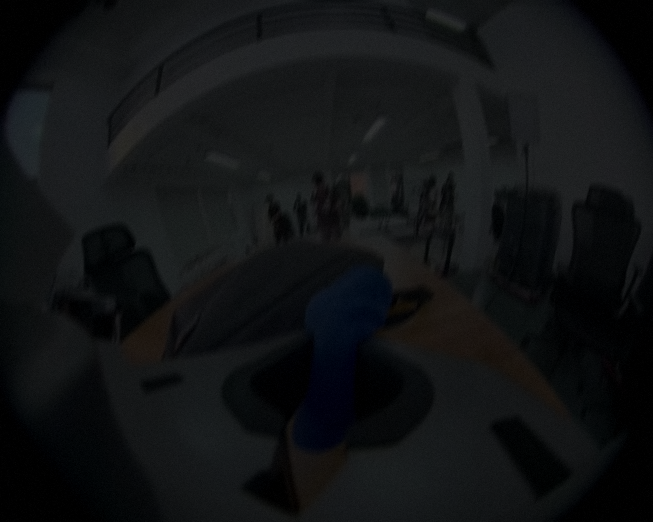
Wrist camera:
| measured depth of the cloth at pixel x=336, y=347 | 0.09 metres |
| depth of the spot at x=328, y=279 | 0.22 metres |
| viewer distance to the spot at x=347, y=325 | 0.09 metres |
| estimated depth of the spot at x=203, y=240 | 3.80 metres |
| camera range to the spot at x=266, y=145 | 3.07 metres |
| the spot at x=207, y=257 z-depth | 3.67 metres |
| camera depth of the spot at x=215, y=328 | 0.16 metres |
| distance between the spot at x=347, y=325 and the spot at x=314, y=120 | 3.50 metres |
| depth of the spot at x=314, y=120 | 2.38 metres |
